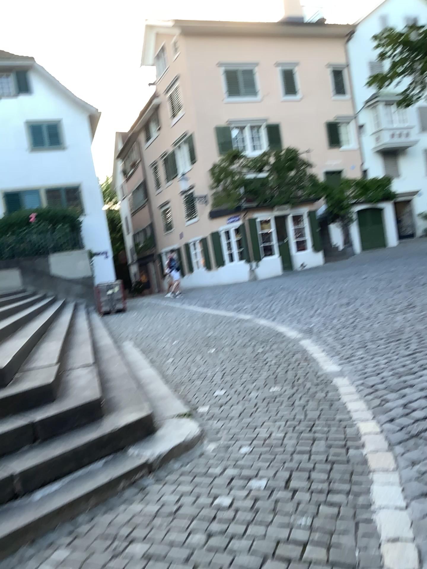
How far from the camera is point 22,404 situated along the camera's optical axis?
3.36 meters

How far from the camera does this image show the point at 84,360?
4832 mm

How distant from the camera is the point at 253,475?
272 cm

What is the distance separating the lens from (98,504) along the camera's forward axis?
8.54 feet

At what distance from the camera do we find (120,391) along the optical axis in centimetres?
419

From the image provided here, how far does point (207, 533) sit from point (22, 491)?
43.8 inches

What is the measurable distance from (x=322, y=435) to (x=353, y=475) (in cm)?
58

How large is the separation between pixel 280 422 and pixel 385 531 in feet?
4.74

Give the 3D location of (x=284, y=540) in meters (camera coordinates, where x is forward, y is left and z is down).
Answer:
(2.09, -0.32, 1.15)

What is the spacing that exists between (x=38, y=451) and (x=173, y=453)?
84cm

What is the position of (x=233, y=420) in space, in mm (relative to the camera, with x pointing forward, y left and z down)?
(3674, -163, 1096)

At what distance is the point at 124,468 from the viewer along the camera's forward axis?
283 centimetres

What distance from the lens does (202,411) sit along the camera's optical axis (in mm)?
3951

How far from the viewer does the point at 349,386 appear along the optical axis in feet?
13.5

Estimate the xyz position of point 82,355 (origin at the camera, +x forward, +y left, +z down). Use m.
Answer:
(4.98, 1.36, 0.81)

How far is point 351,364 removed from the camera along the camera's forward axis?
15.5 feet
